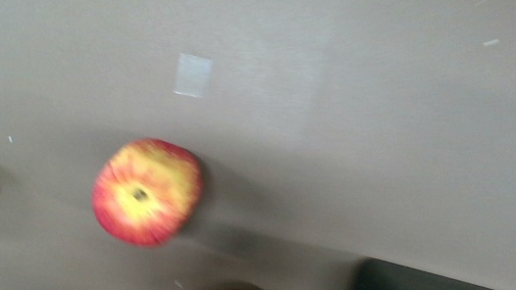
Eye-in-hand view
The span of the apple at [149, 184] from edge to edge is 0.06 meters.
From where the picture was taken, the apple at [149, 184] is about 0.23 meters away.
